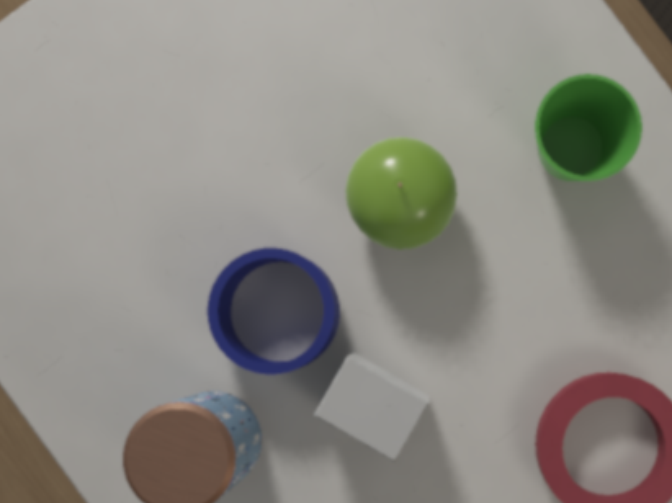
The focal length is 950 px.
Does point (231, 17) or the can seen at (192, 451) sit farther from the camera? Point (231, 17).
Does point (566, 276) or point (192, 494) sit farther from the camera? Point (566, 276).
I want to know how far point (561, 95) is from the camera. 0.671 m.
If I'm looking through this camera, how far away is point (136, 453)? 0.626 m.
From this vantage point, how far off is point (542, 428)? 0.687 m.
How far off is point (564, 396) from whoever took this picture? 0.687 m.
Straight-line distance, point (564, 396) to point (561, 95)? 0.218 m.
